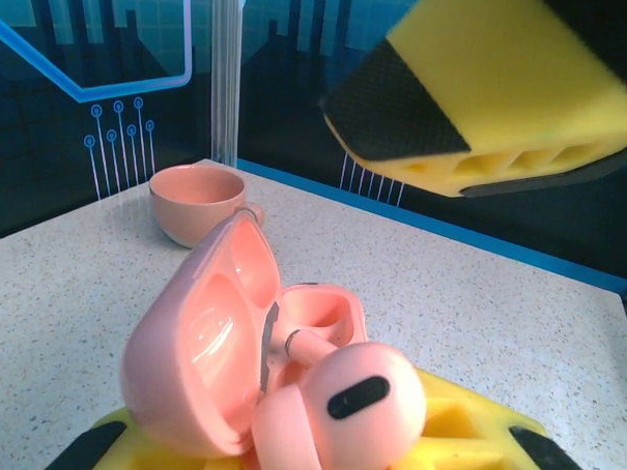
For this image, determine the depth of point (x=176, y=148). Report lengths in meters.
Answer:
~0.713 meters
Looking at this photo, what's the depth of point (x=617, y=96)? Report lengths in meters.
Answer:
~0.073 meters
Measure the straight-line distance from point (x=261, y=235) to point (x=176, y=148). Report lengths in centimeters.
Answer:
~67.6 centimeters
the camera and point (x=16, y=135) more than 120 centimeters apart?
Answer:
Nope
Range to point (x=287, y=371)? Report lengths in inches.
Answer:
~2.7 inches
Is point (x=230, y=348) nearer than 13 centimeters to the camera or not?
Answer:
Yep
